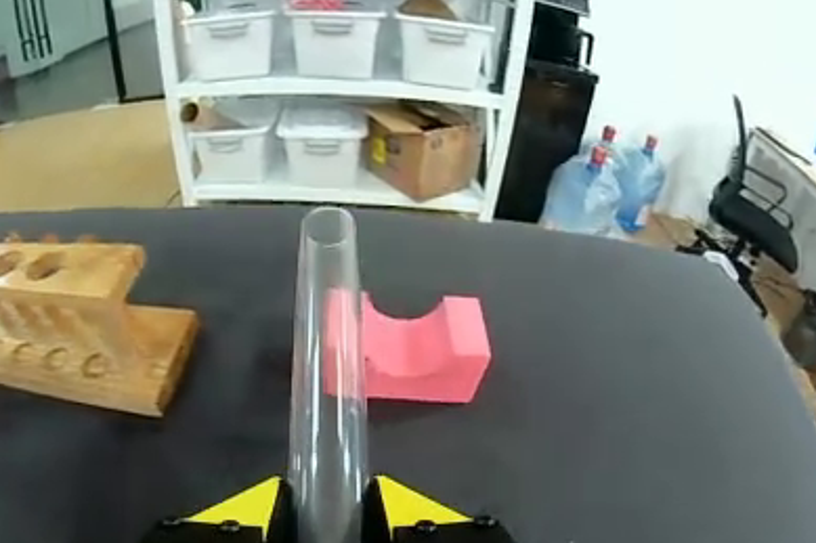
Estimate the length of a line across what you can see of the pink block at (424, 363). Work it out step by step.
Real size ≈ 4.7 cm
Opposite edges: (424, 401), (426, 313)
Apparent size = √((426 - 424)² + (401 - 313)²) = 88 px
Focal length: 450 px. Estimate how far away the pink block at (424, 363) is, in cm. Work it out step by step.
Distance from the camera = focal length · real size / apparent size = 450 · 4.7 / 88 = 24.0 cm
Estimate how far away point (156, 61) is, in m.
2.684
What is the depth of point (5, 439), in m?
0.193
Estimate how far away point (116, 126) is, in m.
2.481
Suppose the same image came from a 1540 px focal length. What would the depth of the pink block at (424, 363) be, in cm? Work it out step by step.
Distance from the camera = focal length · real size / apparent size = 1540 · 4.7 / 88 = 82.2 cm
